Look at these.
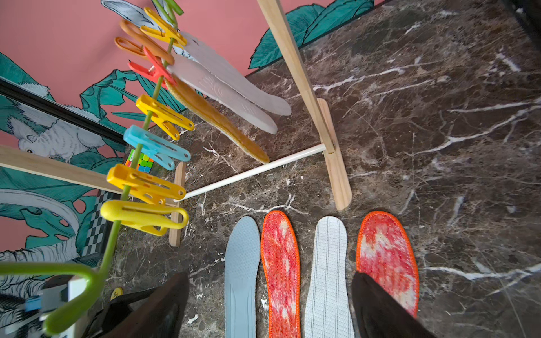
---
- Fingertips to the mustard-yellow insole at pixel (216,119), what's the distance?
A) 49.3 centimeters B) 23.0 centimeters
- B)
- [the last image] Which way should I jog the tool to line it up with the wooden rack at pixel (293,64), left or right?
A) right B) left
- A)
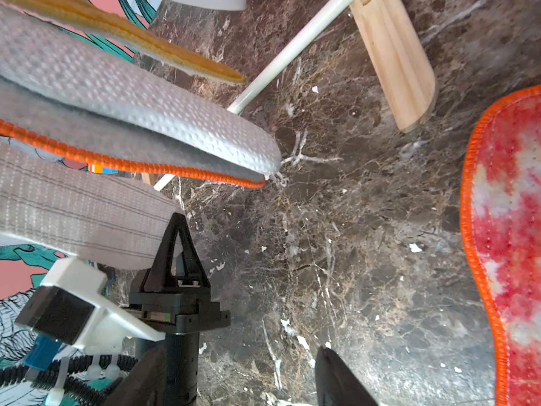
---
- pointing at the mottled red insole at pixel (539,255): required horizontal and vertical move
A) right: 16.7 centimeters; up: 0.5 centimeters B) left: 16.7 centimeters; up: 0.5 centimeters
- A)
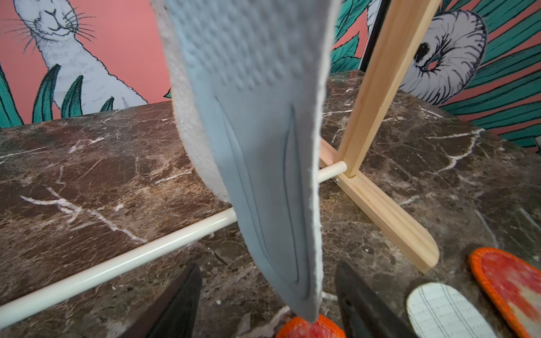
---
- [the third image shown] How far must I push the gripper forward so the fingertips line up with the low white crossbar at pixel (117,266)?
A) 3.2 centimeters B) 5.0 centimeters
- A)
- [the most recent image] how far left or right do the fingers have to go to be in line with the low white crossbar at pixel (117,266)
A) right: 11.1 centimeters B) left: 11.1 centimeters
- B)
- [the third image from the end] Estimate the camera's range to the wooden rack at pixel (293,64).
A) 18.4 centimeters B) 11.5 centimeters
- A)
